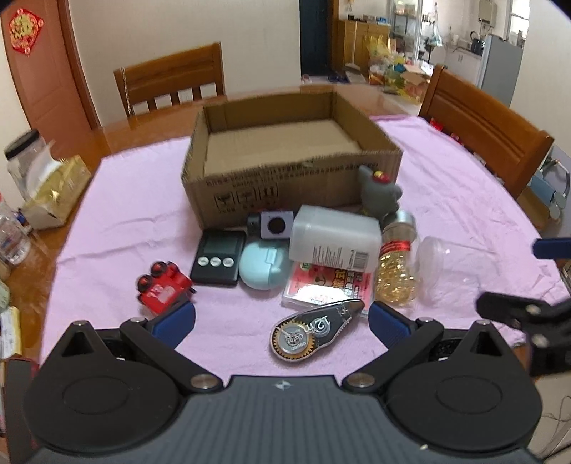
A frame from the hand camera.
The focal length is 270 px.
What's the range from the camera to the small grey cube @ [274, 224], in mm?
Looks like 260 mm.
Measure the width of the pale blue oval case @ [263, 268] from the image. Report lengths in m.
0.052 m wide.
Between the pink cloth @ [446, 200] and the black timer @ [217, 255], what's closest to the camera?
The black timer sits closer.
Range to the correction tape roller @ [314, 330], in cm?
Roughly 21.6 cm.
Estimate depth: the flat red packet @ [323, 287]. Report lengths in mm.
Somewhere near 248 mm.
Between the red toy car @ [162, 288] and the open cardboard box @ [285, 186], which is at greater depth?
I think the open cardboard box.
